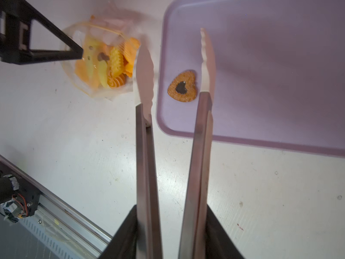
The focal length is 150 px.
**Question:** What is the lilac tray at (285, 67)'s position relative to the fingertips, in the tool frame?
1. 17 cm left, 7 cm down and 18 cm forward 2. 17 cm right, 7 cm up and 18 cm forward 3. 17 cm right, 7 cm down and 18 cm forward 4. 17 cm left, 7 cm up and 18 cm forward
**Answer:** 2

